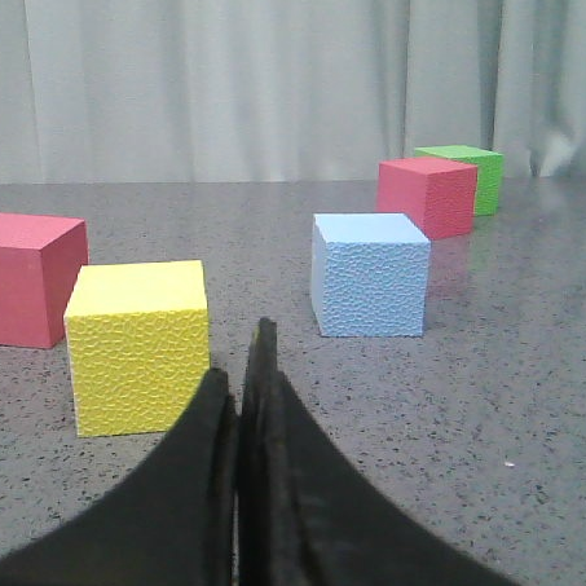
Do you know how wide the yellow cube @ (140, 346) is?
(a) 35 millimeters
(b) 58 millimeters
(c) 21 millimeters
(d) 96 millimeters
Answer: b
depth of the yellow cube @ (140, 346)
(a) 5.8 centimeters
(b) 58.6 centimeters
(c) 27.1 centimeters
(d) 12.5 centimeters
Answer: c
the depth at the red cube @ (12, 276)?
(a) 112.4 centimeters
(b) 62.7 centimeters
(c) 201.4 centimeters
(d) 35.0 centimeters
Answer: d
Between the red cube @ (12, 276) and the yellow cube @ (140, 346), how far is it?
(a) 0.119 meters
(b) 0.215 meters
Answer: a
